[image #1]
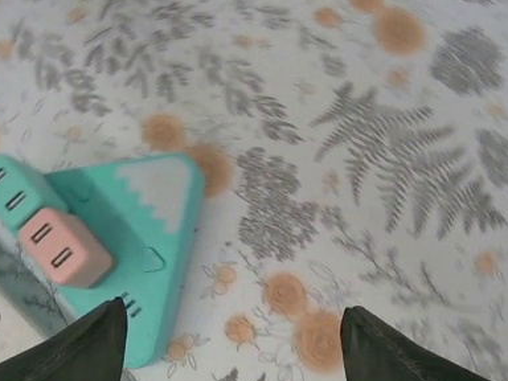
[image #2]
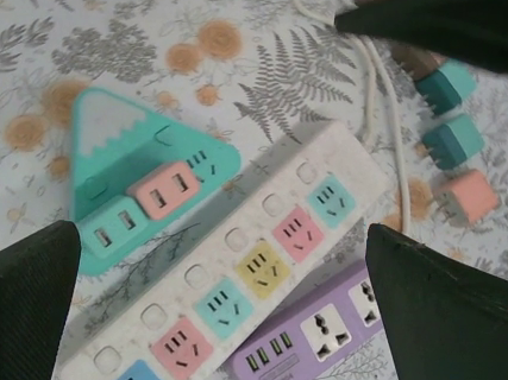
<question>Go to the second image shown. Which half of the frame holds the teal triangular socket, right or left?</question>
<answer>left</answer>
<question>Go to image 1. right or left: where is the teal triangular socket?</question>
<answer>left</answer>
